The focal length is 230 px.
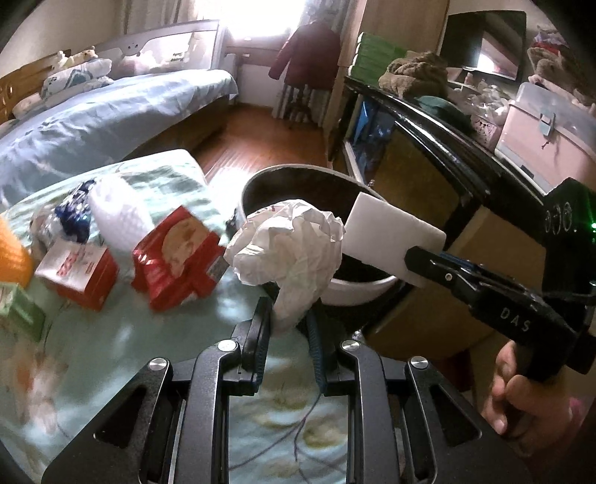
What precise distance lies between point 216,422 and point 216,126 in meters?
1.716

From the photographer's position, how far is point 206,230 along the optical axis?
6.56 inches

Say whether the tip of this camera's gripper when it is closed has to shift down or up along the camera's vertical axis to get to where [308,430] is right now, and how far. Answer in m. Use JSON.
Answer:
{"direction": "down", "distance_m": 0.091}

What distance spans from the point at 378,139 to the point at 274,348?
748mm

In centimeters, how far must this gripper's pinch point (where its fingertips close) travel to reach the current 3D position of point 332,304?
7.0

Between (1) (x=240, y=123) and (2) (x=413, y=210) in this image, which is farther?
(1) (x=240, y=123)

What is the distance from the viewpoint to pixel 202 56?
1228 mm

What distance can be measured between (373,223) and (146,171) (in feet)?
0.994

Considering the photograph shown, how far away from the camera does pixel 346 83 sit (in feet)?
3.711

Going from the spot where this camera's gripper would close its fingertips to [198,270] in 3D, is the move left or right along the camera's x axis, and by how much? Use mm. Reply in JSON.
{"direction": "left", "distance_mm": 62}

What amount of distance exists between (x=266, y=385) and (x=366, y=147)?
856 millimetres

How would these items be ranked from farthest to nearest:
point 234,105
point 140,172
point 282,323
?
point 234,105
point 140,172
point 282,323

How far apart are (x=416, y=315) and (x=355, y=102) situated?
1029mm

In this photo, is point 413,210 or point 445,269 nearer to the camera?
point 445,269

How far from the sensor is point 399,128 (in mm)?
433

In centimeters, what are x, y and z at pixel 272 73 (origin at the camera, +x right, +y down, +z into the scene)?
(-11.8, -143.1, 153.7)

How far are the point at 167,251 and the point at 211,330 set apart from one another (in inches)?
2.64

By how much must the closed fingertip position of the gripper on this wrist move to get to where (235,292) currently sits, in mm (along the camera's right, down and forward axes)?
(-43, 5, 56)

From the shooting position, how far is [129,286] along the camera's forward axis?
16.1 centimetres

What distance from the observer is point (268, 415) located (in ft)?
0.402

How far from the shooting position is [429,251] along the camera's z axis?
14.5cm

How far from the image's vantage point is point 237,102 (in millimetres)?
2151

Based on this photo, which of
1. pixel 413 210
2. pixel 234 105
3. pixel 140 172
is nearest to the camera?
pixel 140 172

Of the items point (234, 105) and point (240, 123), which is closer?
point (240, 123)

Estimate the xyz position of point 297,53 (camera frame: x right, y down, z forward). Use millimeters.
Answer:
(83, -1556, 1394)

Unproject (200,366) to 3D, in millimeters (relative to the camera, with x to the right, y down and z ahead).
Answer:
(-28, 40, 64)

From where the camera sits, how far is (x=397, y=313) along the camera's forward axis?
1.241 ft
